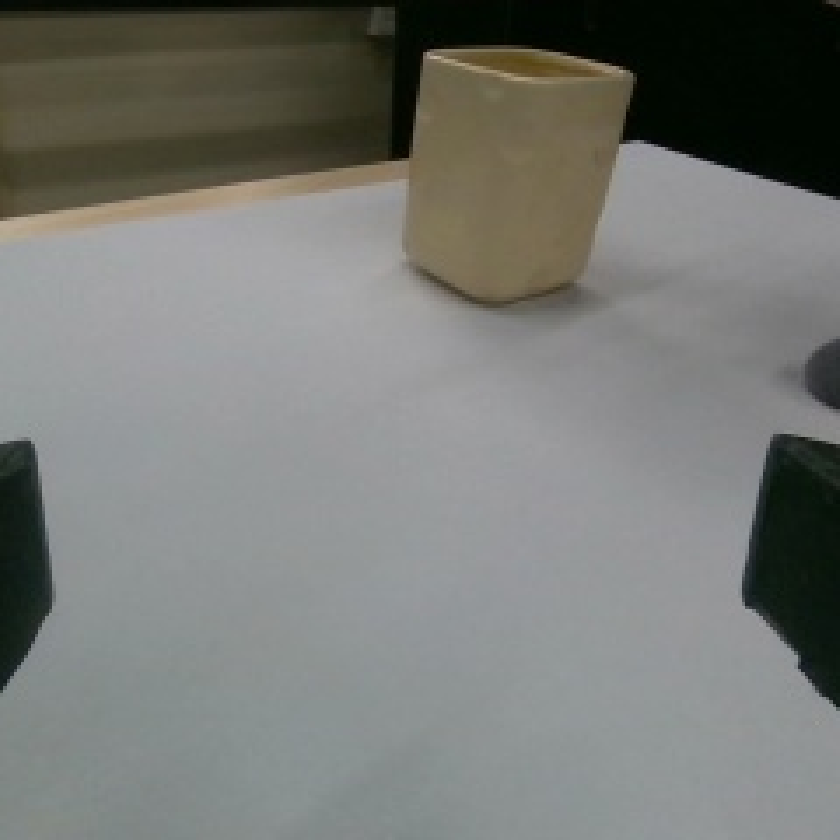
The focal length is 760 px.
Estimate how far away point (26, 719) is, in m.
0.181
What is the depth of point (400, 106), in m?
1.483
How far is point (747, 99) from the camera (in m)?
1.000
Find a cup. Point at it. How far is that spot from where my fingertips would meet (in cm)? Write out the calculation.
Where the fingertips would meet: pixel (387, 471), depth ≈ 11.4 cm
Cup: pixel (516, 166), depth ≈ 34.1 cm
Forward = object depth - fingertip depth = 34.1 - 11.4 = 22.7 cm
Right of the fingertips ≈ 7.7 cm
Down from the fingertips ≈ -12.2 cm
Total distance = √(forward² + right² + down²) = √(22.7² + 7.7² + (-12.2)²) = 26.9 cm
